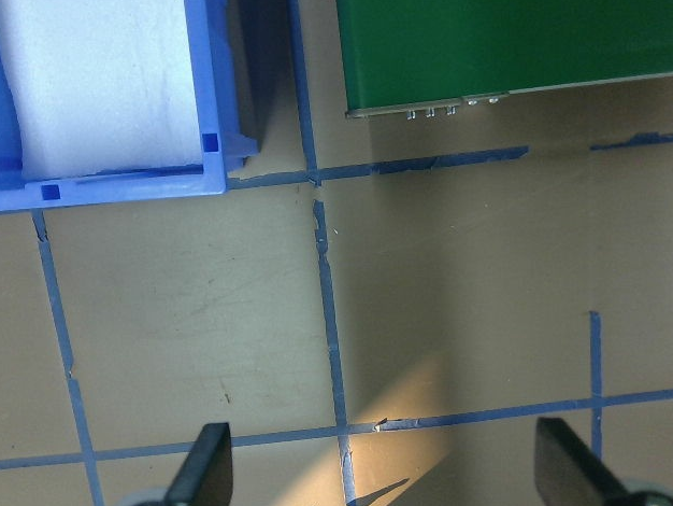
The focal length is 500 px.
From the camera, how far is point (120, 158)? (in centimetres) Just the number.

39

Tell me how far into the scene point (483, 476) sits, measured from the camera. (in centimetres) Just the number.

48

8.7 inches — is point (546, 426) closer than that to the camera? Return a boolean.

true

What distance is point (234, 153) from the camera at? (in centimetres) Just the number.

35

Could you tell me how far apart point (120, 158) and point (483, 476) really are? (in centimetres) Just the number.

44

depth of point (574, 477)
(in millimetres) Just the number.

118

